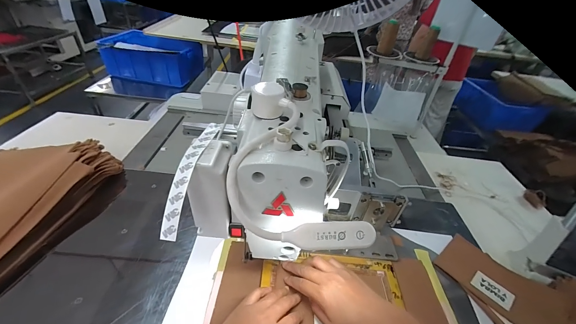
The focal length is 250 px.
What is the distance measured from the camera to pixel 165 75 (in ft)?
4.988

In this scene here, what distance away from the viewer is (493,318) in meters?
0.397

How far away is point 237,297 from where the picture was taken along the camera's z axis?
39.6 cm

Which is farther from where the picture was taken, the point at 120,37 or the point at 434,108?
the point at 434,108

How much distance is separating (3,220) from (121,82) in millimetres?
1447

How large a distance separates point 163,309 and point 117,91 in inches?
65.26

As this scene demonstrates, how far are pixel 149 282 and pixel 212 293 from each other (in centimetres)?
10.4

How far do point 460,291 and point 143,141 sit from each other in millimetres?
797

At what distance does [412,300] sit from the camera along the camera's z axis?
0.436 m

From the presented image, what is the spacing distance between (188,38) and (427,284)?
166.7 centimetres

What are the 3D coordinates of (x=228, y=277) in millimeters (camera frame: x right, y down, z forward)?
(-99, 190, 412)

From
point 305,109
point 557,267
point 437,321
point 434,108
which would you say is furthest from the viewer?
point 434,108

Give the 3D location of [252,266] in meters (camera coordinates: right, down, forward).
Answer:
(-0.062, 0.183, 0.438)

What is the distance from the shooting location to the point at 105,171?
52.0cm

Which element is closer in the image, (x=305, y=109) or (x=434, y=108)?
(x=305, y=109)

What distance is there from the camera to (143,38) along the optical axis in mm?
1676

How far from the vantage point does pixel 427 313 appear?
1.353 feet

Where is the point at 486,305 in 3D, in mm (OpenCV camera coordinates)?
(325, 236, 410)

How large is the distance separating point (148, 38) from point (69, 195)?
157.9cm

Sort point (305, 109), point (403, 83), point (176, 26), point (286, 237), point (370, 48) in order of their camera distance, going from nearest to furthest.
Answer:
point (286, 237)
point (305, 109)
point (370, 48)
point (403, 83)
point (176, 26)

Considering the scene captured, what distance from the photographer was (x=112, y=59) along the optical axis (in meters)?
1.503

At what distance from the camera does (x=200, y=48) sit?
1.658m

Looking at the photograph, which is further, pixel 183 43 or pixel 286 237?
pixel 183 43
